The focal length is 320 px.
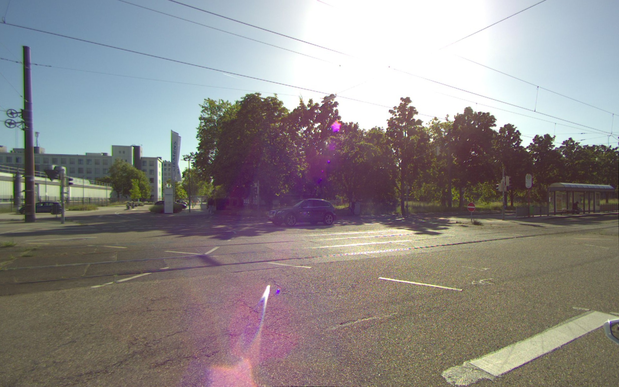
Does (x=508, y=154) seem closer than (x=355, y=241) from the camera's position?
No

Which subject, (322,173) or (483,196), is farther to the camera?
(483,196)

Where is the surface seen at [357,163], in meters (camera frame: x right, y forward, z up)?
(5.77, 40.48, 3.94)

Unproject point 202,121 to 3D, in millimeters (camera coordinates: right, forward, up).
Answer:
(-16338, 47374, 10611)

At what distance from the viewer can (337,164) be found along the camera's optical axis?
108 feet

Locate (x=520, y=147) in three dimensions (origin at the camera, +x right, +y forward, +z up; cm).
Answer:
(3257, 4955, 725)

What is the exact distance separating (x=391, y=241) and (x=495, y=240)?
392 cm

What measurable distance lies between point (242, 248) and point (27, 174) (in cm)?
2066

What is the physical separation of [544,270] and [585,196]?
37.5 meters

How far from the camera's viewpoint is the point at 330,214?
20886 mm

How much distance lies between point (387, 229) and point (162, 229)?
10107mm

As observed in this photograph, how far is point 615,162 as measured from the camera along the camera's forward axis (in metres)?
66.2

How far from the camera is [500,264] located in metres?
7.38

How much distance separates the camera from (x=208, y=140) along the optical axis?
148ft

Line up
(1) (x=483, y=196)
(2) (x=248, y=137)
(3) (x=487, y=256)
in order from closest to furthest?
(3) (x=487, y=256)
(2) (x=248, y=137)
(1) (x=483, y=196)

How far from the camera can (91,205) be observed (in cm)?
5267

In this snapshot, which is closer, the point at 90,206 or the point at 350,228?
the point at 350,228

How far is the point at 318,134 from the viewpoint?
34.0m

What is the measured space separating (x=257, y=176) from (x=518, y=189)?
162 feet

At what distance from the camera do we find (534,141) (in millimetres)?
58456

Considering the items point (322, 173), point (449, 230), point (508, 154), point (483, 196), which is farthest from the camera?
point (483, 196)

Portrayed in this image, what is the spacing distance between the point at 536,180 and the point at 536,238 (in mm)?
56905

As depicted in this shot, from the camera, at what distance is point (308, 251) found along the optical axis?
28.6 ft
